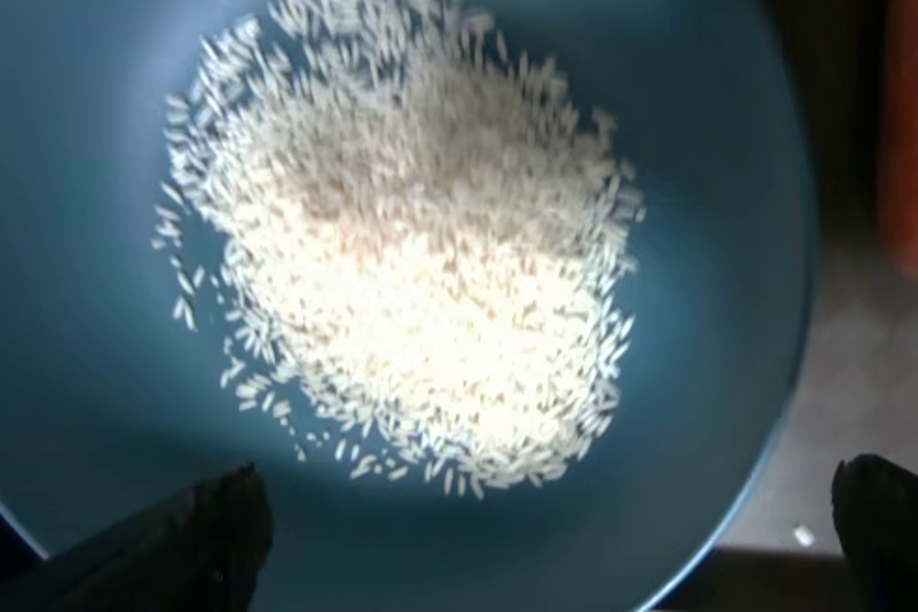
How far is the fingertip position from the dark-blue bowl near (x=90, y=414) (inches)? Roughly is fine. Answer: about 6 in
